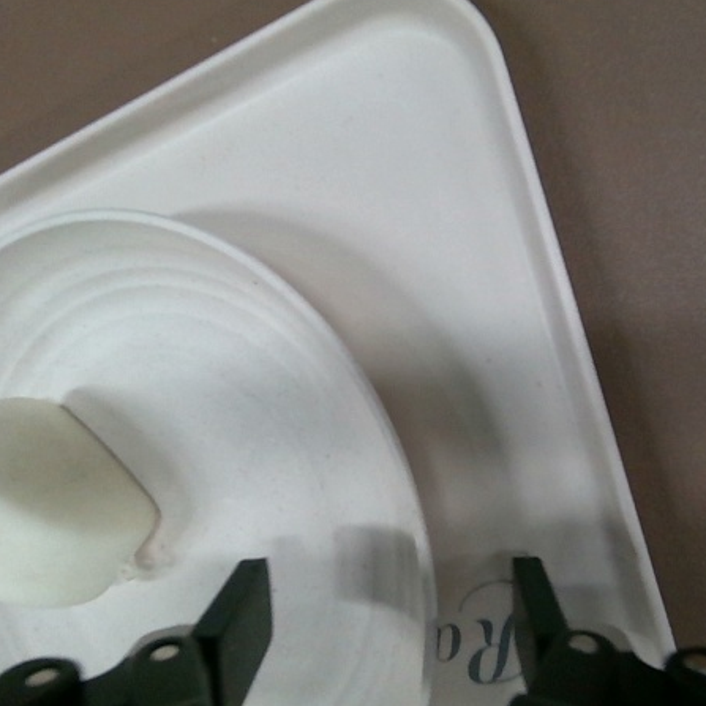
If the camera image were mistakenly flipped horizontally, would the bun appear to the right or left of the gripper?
right
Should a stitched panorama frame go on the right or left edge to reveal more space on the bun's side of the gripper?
left
